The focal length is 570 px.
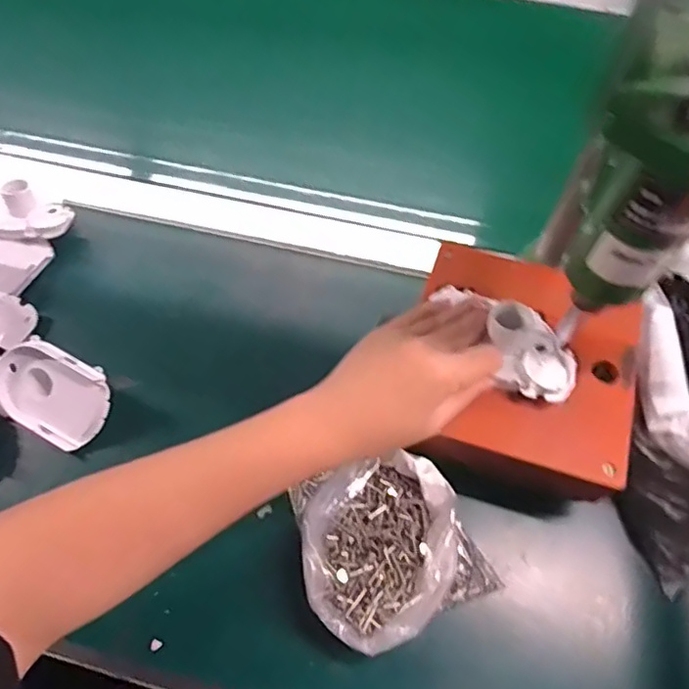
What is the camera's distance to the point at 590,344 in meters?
0.39

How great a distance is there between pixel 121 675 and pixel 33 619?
4.22 inches

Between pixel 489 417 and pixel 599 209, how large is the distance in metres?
0.15

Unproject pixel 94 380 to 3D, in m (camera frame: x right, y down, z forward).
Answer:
(-0.179, 0.026, 0.409)

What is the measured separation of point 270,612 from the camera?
38.2cm

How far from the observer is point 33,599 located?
0.908 feet

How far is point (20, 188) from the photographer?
498mm

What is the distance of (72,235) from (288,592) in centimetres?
36.0

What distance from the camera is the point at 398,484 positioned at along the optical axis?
384 mm

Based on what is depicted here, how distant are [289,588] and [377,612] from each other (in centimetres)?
7.0

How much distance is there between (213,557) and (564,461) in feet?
0.79

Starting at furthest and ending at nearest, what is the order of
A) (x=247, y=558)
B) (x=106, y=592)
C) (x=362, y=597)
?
(x=247, y=558)
(x=362, y=597)
(x=106, y=592)

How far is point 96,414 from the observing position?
41.7 cm

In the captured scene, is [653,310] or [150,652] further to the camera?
[653,310]

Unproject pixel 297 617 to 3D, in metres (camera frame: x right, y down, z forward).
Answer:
(-0.031, 0.180, 0.379)

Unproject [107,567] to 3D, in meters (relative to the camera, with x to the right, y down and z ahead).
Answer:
(-0.123, 0.115, 0.296)

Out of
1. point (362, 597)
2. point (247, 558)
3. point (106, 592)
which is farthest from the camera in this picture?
point (247, 558)

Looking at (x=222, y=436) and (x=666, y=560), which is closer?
(x=222, y=436)

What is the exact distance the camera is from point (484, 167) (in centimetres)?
111.9

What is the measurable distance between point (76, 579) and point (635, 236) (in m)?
0.31

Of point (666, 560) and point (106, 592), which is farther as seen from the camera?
point (666, 560)

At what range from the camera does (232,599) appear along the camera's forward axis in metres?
0.38

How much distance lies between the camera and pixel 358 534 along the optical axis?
1.209 feet
